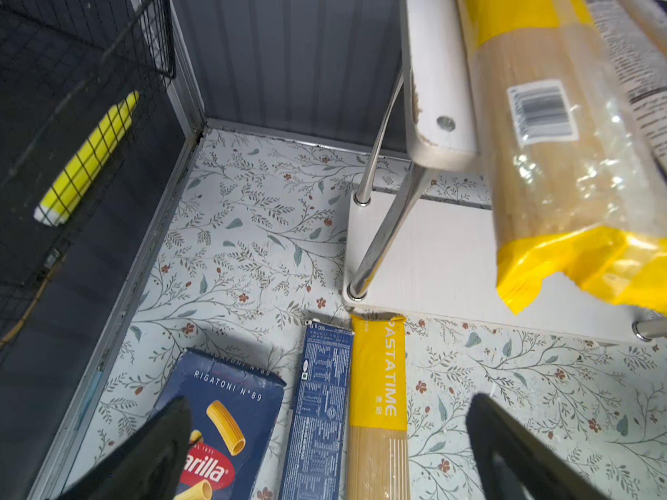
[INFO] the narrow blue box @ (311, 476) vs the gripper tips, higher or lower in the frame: Lower.
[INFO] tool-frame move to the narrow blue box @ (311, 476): 0.9 inches to the left; 11.8 inches down; 5.0 inches forward.
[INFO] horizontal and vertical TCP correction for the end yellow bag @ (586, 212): 4.1 inches to the right; 1.9 inches up.
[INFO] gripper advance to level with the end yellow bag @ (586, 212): 1.8 inches.
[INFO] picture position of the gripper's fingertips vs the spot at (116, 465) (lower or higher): Higher.
